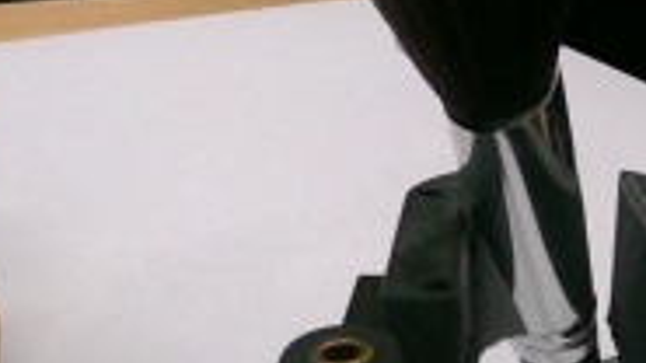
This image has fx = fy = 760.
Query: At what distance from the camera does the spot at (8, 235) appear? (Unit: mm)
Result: 276 mm.
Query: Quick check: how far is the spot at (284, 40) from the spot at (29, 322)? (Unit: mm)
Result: 269 mm.
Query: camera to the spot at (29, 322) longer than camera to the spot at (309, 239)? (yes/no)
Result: No.
